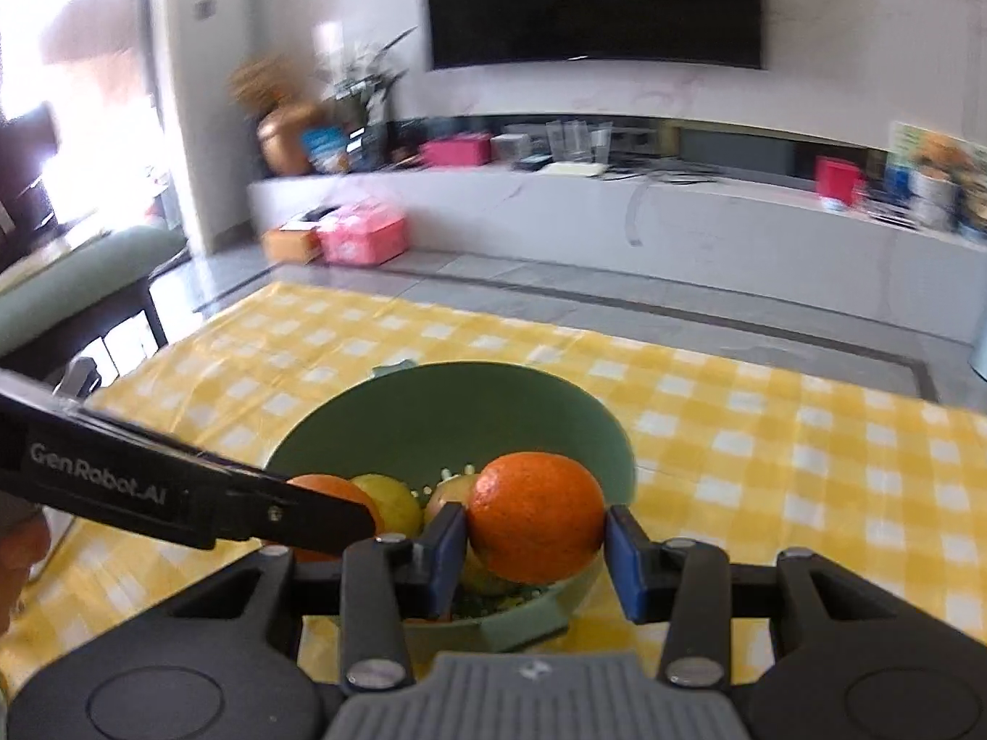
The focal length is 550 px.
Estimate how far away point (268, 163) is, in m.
2.156
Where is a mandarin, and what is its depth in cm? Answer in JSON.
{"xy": [535, 506], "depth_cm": 13.7}
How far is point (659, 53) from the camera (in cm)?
142.9
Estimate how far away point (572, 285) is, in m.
1.665
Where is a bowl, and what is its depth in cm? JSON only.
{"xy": [414, 421], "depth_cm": 35.1}
